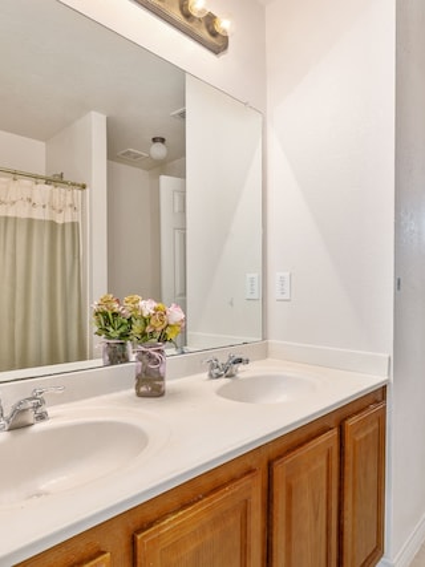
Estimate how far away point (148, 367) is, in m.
1.228
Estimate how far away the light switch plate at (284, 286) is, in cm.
185.5
